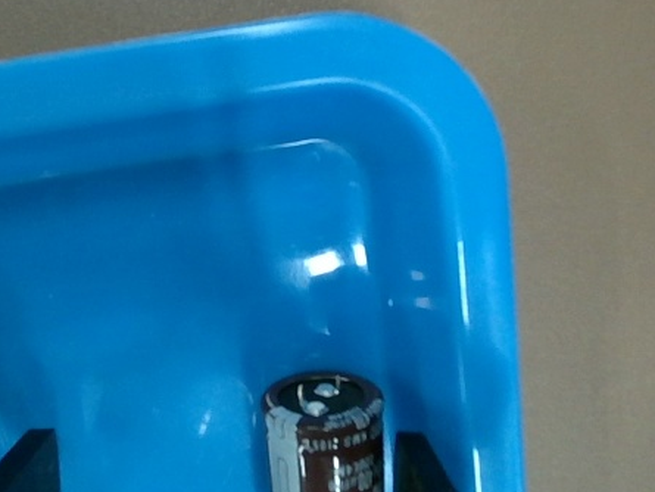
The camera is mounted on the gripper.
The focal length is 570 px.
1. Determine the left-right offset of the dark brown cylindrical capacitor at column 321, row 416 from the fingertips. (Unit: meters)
right 0.024 m
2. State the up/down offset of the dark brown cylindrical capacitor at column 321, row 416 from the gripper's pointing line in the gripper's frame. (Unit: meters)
up 0.027 m
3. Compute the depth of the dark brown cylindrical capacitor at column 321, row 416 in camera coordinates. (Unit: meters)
0.130 m
